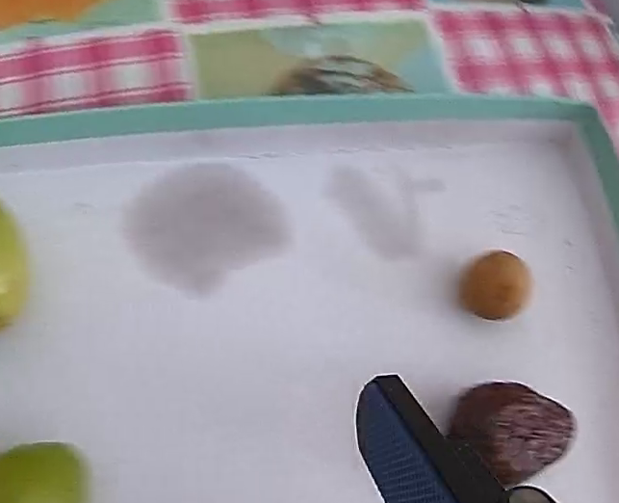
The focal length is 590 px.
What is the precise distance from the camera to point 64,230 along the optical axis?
195 millimetres

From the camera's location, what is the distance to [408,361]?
0.676 ft

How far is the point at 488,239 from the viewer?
23.2 cm

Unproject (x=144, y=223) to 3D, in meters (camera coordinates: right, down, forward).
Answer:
(-0.058, -0.010, 0.203)

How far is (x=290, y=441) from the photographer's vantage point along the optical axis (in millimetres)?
187

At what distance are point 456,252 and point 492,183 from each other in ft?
0.127

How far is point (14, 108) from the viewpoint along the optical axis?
0.206 m

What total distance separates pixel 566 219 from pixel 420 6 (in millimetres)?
119

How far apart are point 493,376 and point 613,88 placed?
17.6 centimetres

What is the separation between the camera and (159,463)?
17.5cm

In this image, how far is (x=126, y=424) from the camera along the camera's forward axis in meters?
0.177

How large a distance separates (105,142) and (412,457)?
155 mm

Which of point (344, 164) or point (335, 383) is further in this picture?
point (344, 164)

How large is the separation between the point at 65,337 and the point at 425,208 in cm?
14.2

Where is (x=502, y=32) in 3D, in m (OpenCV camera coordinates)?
(0.102, -0.105, 0.273)

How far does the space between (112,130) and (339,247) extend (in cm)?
9.1

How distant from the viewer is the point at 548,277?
232 millimetres

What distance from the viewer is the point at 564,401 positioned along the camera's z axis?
214mm

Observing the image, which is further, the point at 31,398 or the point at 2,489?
the point at 31,398

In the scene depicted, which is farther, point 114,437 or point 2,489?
point 114,437

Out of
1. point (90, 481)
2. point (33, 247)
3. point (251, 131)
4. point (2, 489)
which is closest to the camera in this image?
point (2, 489)

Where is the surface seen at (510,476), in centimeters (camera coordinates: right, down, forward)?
(6.7, 7.0, 17.1)

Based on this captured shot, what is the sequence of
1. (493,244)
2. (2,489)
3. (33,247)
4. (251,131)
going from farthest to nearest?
(493,244)
(251,131)
(33,247)
(2,489)
